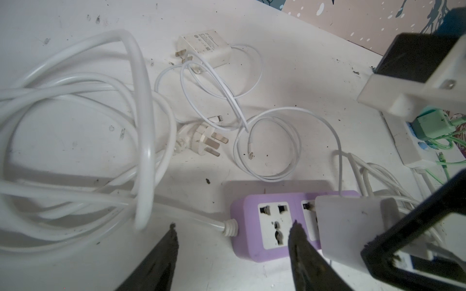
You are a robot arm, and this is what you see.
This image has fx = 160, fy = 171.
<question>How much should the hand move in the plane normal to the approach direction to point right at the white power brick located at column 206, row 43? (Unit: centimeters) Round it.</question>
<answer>Left: 3 cm / up: 10 cm</answer>
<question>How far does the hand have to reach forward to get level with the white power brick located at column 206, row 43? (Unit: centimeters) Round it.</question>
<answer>19 cm</answer>
